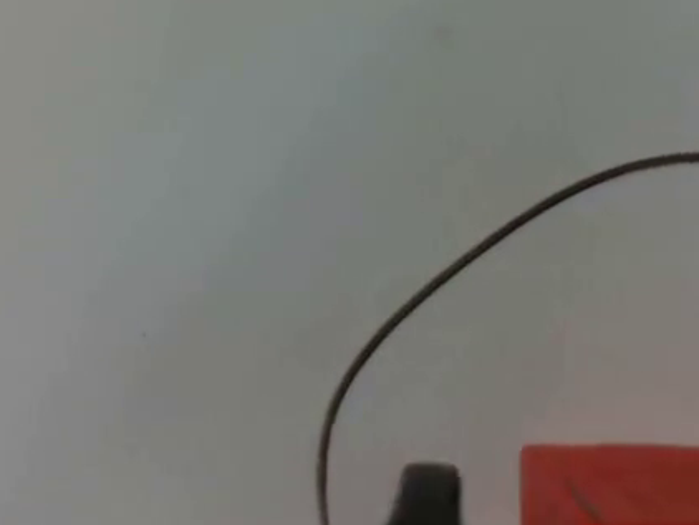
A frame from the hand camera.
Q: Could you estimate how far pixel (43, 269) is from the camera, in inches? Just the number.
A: 6
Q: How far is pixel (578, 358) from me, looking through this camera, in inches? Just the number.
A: 6
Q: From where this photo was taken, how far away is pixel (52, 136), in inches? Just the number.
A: 6
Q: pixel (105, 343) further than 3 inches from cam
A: Yes.
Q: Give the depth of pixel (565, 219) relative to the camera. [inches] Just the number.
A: 6
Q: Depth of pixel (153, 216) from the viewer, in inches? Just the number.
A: 6
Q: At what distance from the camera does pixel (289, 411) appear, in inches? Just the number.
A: 6
